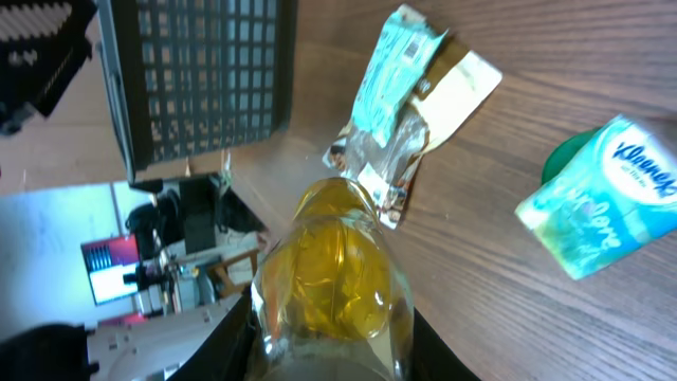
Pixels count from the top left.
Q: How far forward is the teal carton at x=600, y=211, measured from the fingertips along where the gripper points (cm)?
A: 7.9
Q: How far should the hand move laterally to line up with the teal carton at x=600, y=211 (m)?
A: right 0.132
